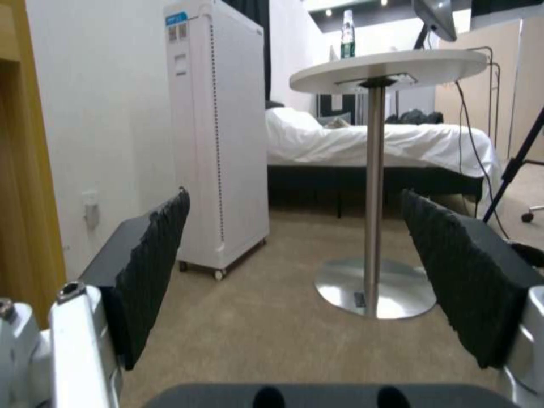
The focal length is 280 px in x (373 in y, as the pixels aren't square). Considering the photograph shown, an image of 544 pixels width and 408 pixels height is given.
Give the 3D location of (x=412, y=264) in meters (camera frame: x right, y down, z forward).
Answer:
(0.760, 0.249, 1.474)

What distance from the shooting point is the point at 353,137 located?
2161 mm

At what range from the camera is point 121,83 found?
4.785 ft

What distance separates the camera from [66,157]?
4.002 ft

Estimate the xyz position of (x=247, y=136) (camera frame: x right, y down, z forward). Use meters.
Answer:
(-0.135, -0.276, 1.523)

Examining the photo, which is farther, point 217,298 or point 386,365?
point 217,298

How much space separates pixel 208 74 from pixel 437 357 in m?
1.212

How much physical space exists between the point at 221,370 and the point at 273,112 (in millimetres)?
1900

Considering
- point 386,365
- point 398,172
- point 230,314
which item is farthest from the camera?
point 398,172

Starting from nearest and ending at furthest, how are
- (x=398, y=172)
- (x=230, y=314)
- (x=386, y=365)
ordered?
(x=386, y=365)
(x=230, y=314)
(x=398, y=172)

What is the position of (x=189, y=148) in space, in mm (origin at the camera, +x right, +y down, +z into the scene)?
(-403, -199, 1349)

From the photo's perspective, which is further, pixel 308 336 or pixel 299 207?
pixel 299 207

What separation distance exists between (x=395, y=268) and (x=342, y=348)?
0.610 m

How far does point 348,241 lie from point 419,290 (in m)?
0.636

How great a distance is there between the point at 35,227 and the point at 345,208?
2.260 m

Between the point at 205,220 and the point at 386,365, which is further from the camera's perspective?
the point at 205,220

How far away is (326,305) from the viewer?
1179 millimetres

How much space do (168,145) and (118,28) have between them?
0.546m

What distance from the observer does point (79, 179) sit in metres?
1.276

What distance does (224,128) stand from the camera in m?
1.332

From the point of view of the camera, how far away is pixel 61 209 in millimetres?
1205

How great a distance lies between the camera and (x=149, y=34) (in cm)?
161.4

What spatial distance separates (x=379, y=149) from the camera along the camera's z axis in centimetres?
117.3
